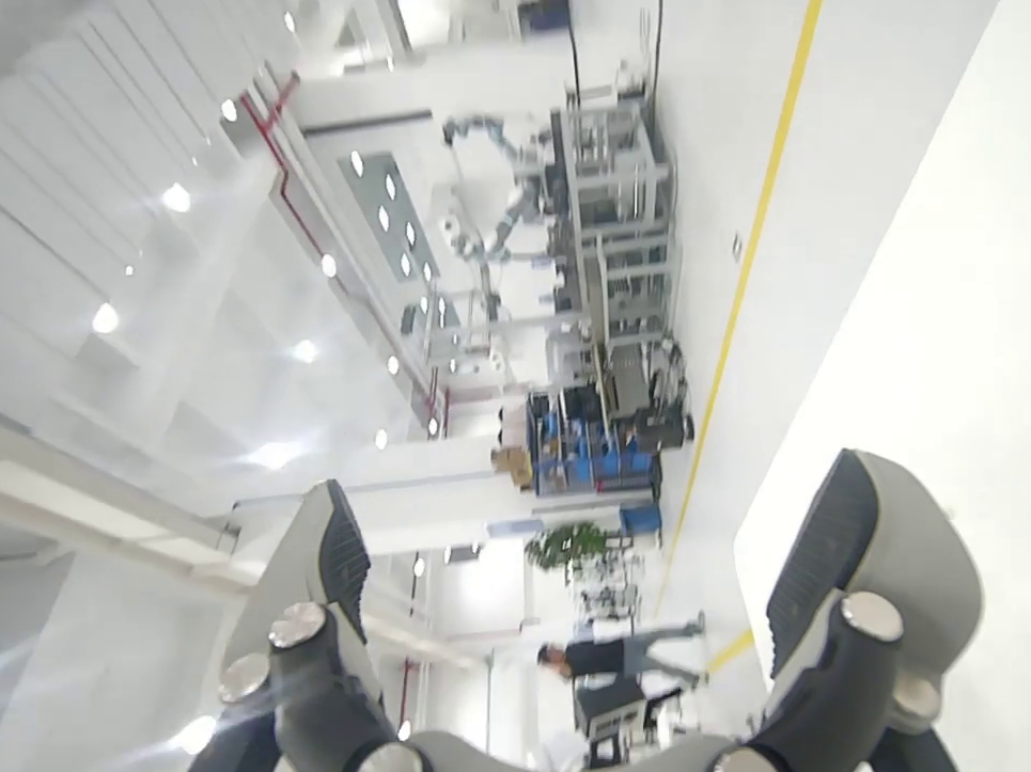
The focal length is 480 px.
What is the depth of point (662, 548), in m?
6.058
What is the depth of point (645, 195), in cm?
377.7
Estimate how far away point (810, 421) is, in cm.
50.8
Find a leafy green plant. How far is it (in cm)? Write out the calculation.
Position in the image: (558, 546)
Endpoints: (527, 557), (605, 532)
Size in pixels = √((605 − 527)² + (557 − 532)²) = 82 px
Physical size ≈ 113.9 cm
Distance from the camera = focal length × physical size / size in pixels = 480 × 113.9 / 82 = 666.7 cm
